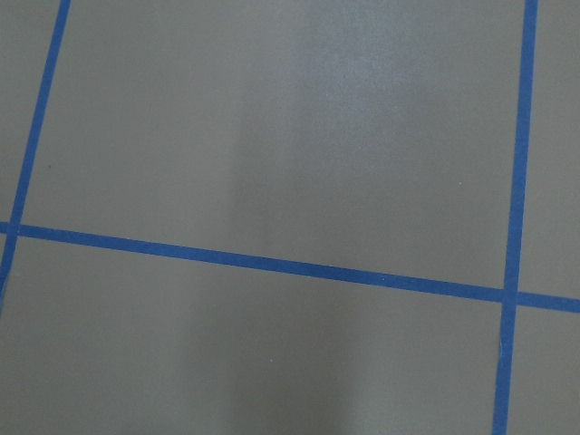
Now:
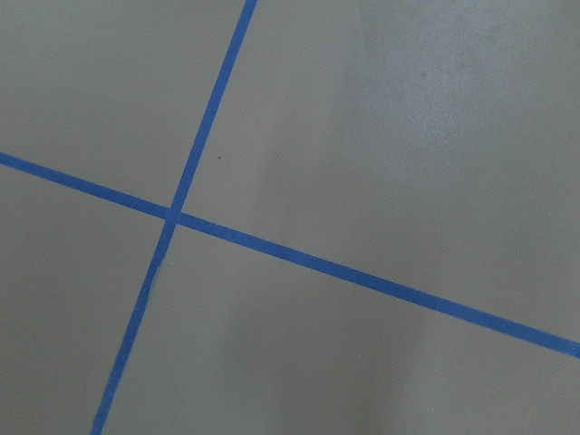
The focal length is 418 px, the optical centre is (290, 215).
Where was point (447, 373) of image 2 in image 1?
[281, 325]
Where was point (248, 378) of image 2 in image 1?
[103, 368]
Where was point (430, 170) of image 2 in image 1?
[241, 145]
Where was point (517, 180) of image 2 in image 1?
[318, 140]
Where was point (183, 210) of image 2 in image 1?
[22, 222]
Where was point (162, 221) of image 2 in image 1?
[5, 236]
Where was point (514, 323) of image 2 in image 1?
[332, 268]
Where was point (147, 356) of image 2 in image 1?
[5, 367]
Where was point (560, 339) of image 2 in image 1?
[374, 274]
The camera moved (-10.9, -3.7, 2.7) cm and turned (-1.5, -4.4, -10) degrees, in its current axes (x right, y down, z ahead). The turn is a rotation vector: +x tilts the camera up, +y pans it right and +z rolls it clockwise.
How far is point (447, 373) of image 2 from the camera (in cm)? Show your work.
Same point in image 1: (281, 325)
Lens distortion: small
Corrected for the turn = (281, 325) rotated by (1.5, 4.4, 10) degrees = (295, 313)
Parallax in x = 295 - 447 = -152 px
Pixels from centre = 295 - 290 = 5 px
Depth = (focal length * move right - pixels from centre * move ahead) / parallax = (418 * (-10.9) - 5 * 2.7) / (-152) = (-4556.2 - 13.5) / (-152) = -4569.7 / (-152) = 30.1 cm
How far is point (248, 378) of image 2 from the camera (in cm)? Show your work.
Same point in image 1: (103, 368)
Lens distortion: small
Corrected for the turn = (103, 368) rotated by (1.5, 4.4, 10) degrees = (120, 321)
Parallax in x = 120 - 248 = -128 px
Pixels from centre = 120 - 290 = -170 px
Depth = (focal length * move right - pixels from centre * move ahead) / parallax = (418 * (-10.9) - (-170) * 2.7) / (-128) = (-4556.2 - (-459)) / (-128) = -4097.2 / (-128) = 32.0 cm
